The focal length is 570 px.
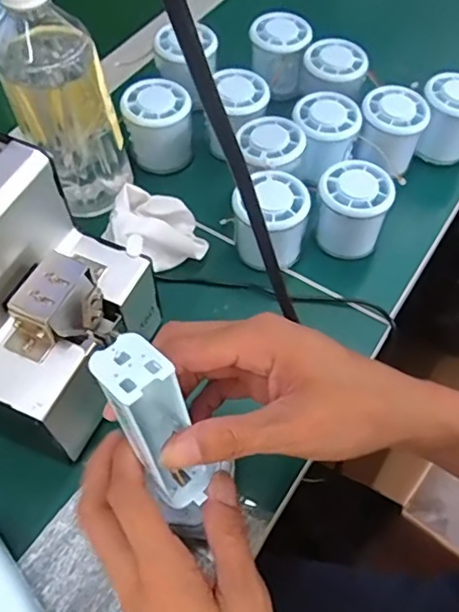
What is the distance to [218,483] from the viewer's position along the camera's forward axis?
30.1 cm

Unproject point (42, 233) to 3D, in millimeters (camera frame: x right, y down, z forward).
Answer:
(-118, -45, 373)

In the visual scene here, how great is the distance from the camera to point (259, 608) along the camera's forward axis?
0.265m

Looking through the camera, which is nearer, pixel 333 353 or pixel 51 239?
pixel 333 353

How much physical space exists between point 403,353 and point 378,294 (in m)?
0.269

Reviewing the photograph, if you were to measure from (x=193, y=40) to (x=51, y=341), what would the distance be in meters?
0.204

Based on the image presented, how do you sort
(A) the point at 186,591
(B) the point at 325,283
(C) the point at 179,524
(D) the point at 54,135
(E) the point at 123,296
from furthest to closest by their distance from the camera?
(B) the point at 325,283
(D) the point at 54,135
(E) the point at 123,296
(C) the point at 179,524
(A) the point at 186,591

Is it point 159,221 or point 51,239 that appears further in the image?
point 159,221

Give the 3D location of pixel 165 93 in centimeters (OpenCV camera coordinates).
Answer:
(-5.2, -17.6, 49.0)

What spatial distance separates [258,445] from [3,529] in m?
0.195

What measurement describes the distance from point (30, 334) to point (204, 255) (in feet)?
0.522

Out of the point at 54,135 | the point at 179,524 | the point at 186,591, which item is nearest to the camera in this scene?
the point at 186,591

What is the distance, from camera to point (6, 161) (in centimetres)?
32.4

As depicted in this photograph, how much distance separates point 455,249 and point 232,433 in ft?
1.586

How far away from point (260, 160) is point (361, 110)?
108 millimetres

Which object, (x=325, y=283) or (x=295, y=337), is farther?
(x=325, y=283)

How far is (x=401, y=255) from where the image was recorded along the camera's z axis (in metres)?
0.598

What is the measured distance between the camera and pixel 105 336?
355mm

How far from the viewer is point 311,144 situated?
46.8 centimetres

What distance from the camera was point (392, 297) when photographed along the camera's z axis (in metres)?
0.626

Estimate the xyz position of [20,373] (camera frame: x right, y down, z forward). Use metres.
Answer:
(-0.118, 0.039, 0.329)

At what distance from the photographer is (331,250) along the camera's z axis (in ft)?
1.514

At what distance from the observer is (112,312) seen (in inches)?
14.01
